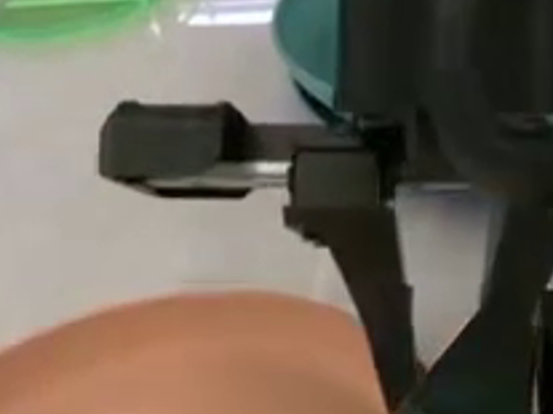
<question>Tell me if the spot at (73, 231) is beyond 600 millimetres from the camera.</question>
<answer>No</answer>
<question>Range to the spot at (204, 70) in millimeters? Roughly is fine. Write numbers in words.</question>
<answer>Four hundred ninety-four millimetres</answer>
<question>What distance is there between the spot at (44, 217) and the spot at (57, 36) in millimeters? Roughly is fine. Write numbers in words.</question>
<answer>Two hundred millimetres</answer>
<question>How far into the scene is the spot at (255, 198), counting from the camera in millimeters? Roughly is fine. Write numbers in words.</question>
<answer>Three hundred eighty-four millimetres</answer>
